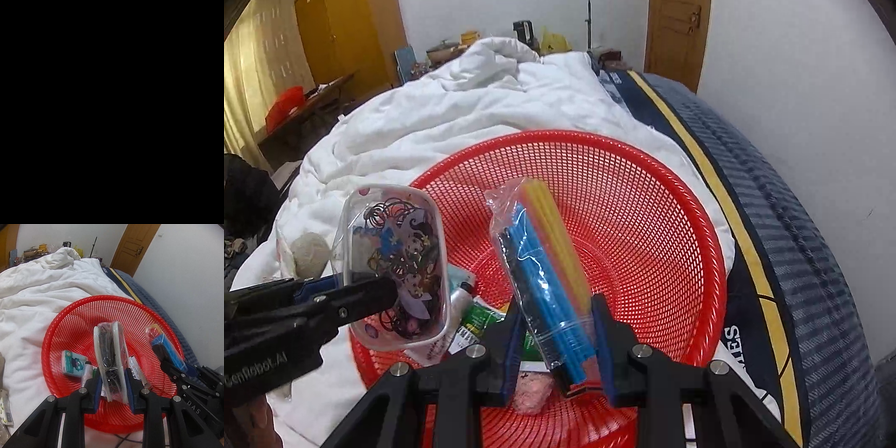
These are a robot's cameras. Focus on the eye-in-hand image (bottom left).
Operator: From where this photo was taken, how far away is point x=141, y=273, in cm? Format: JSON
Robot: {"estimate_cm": 150.7}
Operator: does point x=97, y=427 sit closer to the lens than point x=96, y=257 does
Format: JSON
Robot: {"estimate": true}
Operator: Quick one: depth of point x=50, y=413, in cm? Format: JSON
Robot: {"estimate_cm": 4.5}
